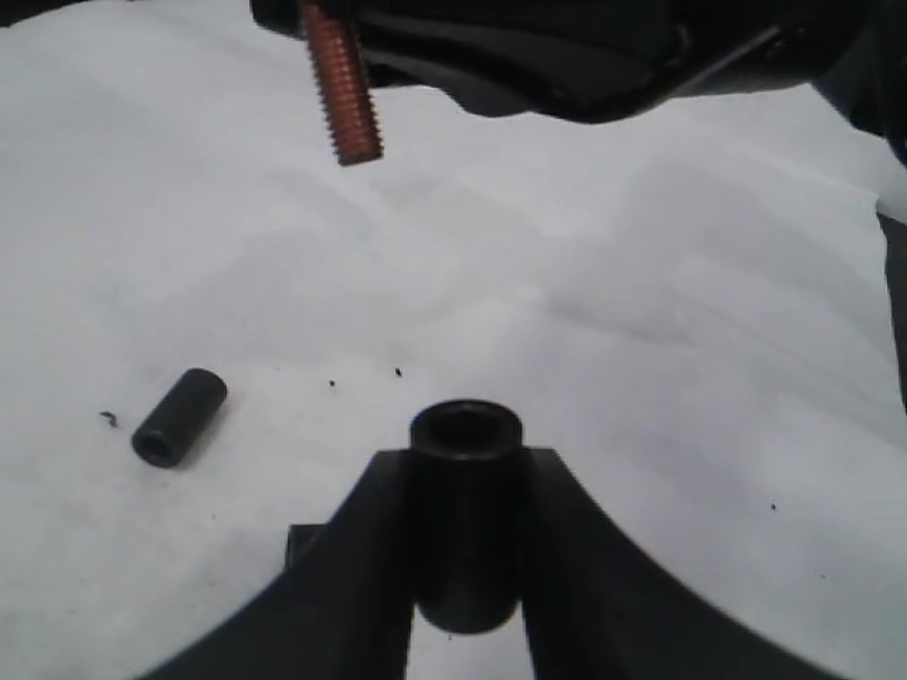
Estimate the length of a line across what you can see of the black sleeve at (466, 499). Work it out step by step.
Actual size ~ 3.7 cm
Endpoints: (466, 400), (466, 633)
Size in the image = 633 - 400 = 233 px
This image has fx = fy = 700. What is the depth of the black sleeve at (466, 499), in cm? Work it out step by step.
Distance = focal length * actual size / size in the image = 700 * 3.7 / 233 = 11.1 cm
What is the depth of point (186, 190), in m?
0.359
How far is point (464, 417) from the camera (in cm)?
11.4
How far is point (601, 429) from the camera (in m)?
0.304
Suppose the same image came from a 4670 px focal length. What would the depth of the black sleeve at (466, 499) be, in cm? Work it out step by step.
Distance = focal length * actual size / size in the image = 4670 * 3.7 / 233 = 74.2 cm
